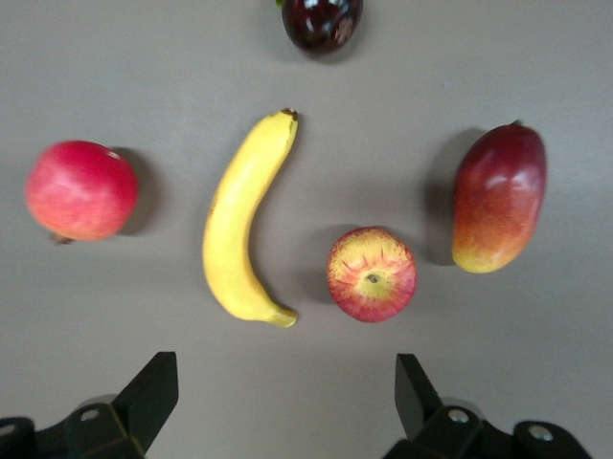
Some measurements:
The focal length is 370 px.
- From the wrist camera, does the apple at (373, 273) show up left or right of the gripper?
- Right.
- how much further forward from the fingertips to the banana at (241, 225)
No need to be exact. Don't use digits.
- Fifteen centimetres.
- What's the approach distance from the fingertips to the apple at (373, 273)? No need to be exact. Don't use digits.
- Twelve centimetres.
- How far to the side of the end effector does the banana at (241, 225) lie? No need to be exact. Don't use digits.
- Five centimetres to the left.
